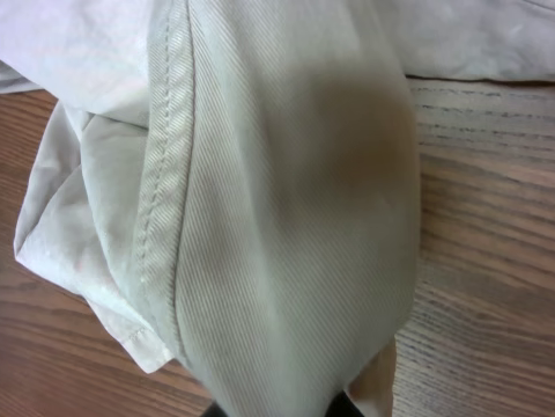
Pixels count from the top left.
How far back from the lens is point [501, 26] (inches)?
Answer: Around 5.8 in.
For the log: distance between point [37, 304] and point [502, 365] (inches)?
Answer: Roughly 13.2 in in a straight line.
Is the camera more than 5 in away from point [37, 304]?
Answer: Yes.
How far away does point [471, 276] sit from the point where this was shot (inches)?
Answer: 7.1 in or so.
